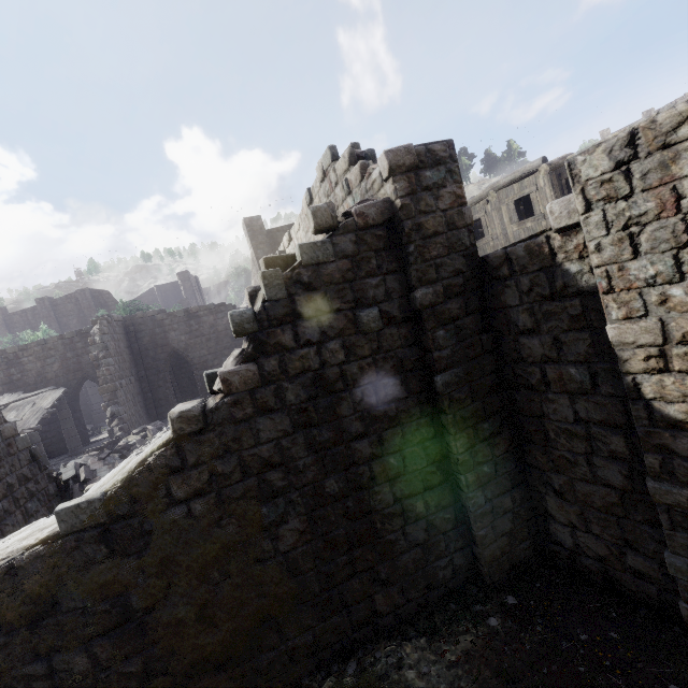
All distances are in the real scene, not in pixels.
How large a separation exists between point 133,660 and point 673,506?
7036mm

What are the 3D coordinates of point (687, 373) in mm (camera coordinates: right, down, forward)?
(3680, 317, 3686)

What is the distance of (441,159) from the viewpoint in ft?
18.6

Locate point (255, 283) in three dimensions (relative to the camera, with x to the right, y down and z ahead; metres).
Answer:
(-7.61, -5.21, 29.52)

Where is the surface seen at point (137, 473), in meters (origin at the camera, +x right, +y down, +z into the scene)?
(-2.77, 1.73, 4.60)

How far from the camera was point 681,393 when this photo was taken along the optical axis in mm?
3777

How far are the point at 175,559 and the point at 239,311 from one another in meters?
3.51

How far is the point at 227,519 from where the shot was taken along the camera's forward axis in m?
4.92

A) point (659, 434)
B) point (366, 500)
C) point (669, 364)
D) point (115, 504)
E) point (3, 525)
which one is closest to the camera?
point (669, 364)

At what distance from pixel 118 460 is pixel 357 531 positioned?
32.6 ft

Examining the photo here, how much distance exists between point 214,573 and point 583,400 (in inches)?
230

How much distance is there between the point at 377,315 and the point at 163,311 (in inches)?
842

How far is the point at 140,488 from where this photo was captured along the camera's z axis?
15.1 feet

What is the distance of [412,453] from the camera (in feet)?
19.1

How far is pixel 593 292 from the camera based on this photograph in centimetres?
454

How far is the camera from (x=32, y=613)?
13.6 feet

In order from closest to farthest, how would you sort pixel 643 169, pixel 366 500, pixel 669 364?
pixel 643 169, pixel 669 364, pixel 366 500

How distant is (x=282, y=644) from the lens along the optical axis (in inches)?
201

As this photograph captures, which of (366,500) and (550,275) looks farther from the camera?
(366,500)

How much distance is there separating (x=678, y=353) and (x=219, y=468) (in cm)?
576

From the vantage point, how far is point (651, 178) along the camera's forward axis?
11.5ft

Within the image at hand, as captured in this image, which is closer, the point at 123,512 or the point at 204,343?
the point at 123,512

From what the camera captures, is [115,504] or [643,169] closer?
[643,169]
